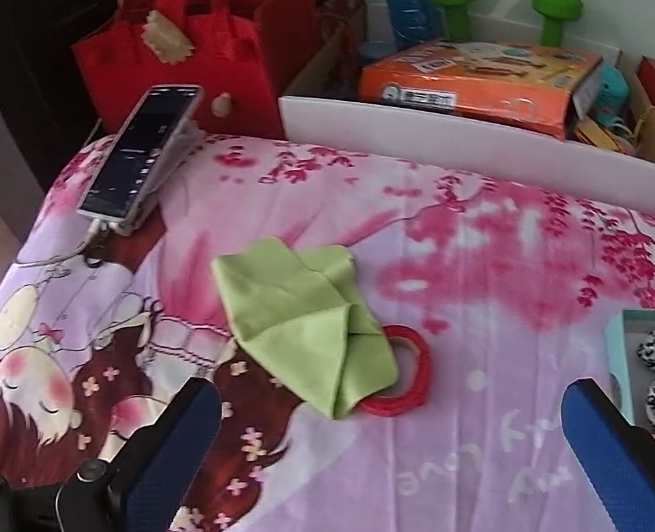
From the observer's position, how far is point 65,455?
0.773 feet

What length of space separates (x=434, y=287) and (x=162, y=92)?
0.341 meters

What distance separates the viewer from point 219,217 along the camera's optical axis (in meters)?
0.351

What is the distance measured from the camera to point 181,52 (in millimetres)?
406

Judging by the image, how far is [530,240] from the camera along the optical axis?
30.5 centimetres

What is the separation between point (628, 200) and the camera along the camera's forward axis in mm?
329

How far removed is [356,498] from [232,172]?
0.298m

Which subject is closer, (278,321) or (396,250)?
(278,321)

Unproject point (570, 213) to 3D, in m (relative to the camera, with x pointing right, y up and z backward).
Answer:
(0.211, 0.047, -0.321)

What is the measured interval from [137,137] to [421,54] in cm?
33.7

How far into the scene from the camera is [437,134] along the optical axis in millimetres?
365

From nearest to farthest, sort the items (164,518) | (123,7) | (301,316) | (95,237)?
(164,518)
(301,316)
(95,237)
(123,7)

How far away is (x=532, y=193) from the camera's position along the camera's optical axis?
13.44 inches

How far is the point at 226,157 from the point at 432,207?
0.208 m

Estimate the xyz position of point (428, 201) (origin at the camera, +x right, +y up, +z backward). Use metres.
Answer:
(0.083, 0.054, -0.338)

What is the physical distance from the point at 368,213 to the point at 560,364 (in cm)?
18.7

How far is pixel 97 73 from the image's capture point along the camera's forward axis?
0.437 meters

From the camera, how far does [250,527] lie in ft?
0.676

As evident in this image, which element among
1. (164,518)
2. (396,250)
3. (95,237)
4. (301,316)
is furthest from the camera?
(95,237)

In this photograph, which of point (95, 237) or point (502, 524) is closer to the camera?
point (502, 524)

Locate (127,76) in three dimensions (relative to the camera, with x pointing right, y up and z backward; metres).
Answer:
(-0.256, 0.232, -0.443)

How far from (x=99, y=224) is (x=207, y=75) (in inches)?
8.02

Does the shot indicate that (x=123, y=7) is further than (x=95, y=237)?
Yes
